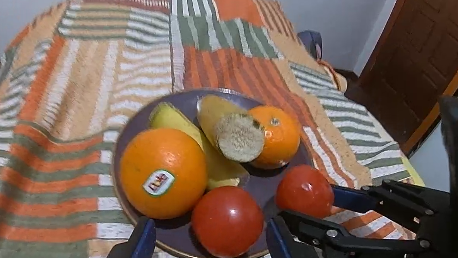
| measured depth of the striped patchwork blanket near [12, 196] | 15.3 cm |
| required jaw opening for the big red fruit near [227, 219] | 4.6 cm |
| the large stickered orange near [163, 172] or the smaller orange near [281, 144] in front | the large stickered orange |
| nearer of the big red fruit near [227, 219] and the dark round plate | the big red fruit |
| straight-line distance the striped patchwork blanket near [12, 196] to the large stickered orange near [163, 172] | 14.8 cm |
